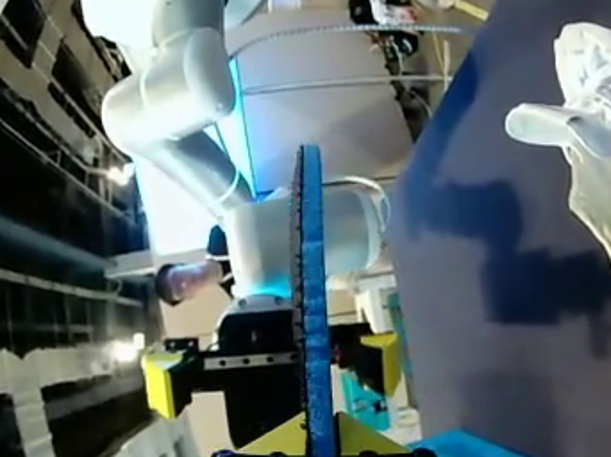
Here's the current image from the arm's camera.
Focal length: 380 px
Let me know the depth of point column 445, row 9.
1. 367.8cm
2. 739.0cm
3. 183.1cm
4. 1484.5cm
3
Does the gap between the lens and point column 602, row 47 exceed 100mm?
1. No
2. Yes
2
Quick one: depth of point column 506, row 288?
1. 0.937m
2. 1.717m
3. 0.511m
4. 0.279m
3
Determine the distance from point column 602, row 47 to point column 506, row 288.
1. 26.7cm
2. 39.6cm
2
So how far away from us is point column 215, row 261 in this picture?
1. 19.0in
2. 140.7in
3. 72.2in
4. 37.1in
3
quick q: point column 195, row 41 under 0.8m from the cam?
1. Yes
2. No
1
